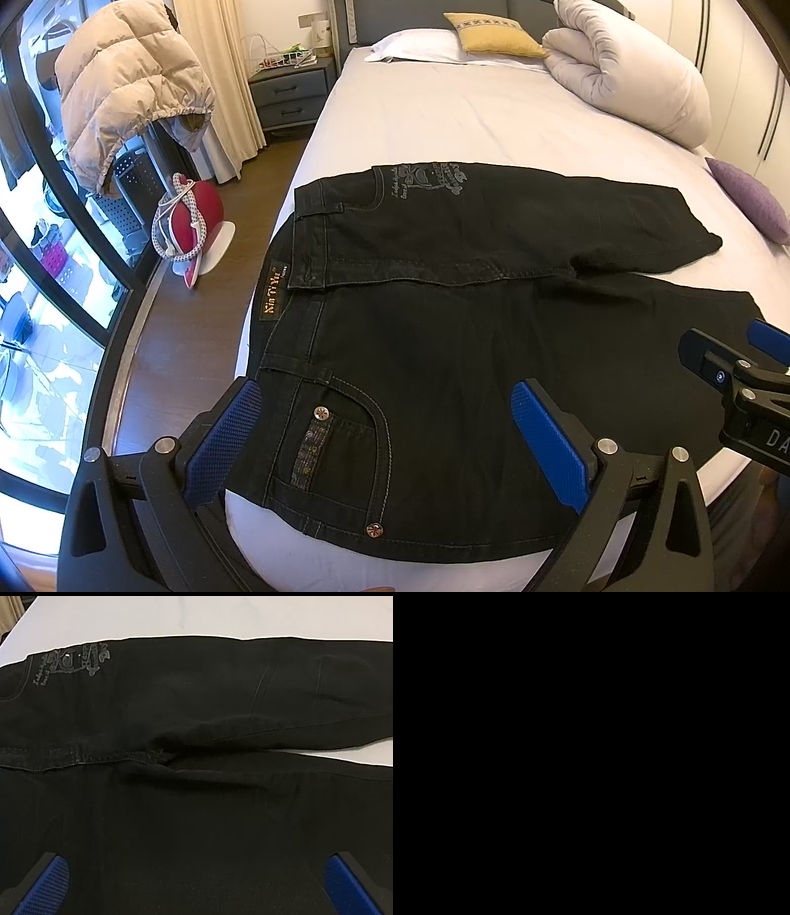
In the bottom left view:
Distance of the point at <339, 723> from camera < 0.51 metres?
yes
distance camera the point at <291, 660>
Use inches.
16.7 inches
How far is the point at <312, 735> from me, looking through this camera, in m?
0.334 metres
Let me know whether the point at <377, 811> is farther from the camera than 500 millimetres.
no
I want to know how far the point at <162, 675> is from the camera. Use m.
0.364 metres
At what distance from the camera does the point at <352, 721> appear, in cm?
35.8 centimetres
